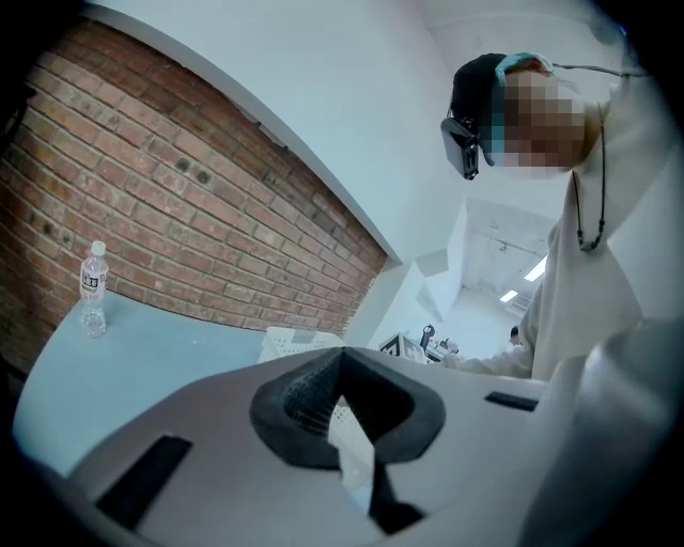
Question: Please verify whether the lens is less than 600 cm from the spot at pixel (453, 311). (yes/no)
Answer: Yes.

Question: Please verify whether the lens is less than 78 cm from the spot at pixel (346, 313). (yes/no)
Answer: No.

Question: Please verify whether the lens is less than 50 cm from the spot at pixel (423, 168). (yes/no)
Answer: No.

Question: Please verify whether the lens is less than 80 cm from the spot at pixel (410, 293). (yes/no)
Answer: No.

